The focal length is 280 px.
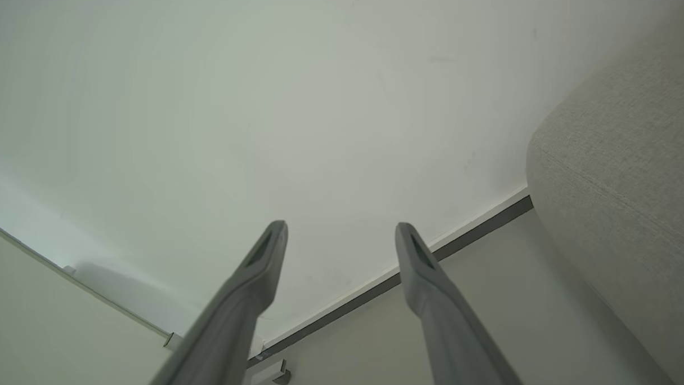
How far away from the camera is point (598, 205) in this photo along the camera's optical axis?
0.252m

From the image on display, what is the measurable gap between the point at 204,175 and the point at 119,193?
26.5 centimetres

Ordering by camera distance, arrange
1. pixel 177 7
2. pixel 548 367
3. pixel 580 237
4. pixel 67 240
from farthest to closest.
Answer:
pixel 67 240, pixel 177 7, pixel 548 367, pixel 580 237

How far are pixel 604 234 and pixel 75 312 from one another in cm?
108.4

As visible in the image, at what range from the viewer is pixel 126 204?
75.2cm

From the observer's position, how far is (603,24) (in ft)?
1.624

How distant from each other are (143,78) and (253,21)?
0.274m

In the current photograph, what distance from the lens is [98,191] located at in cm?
73.8

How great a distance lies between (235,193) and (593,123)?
0.695 m

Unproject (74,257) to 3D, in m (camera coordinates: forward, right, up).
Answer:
(0.863, -0.884, -0.213)

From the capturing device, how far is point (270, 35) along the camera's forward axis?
543 millimetres

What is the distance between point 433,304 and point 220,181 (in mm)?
713

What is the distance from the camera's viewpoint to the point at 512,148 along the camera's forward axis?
0.615 meters

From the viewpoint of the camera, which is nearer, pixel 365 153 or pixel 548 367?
pixel 548 367

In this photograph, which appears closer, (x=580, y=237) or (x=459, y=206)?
(x=580, y=237)

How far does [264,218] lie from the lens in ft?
2.434

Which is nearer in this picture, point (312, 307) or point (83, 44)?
point (83, 44)

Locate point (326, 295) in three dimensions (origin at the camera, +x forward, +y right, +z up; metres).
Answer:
(0.869, -0.053, -0.335)

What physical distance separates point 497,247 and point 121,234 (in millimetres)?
1059

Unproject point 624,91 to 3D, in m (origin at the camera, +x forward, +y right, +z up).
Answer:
(0.269, 0.287, 0.104)

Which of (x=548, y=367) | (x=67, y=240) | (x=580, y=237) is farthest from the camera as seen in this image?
(x=67, y=240)

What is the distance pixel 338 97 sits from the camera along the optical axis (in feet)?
1.931

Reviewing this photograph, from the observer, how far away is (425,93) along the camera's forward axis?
1.883ft
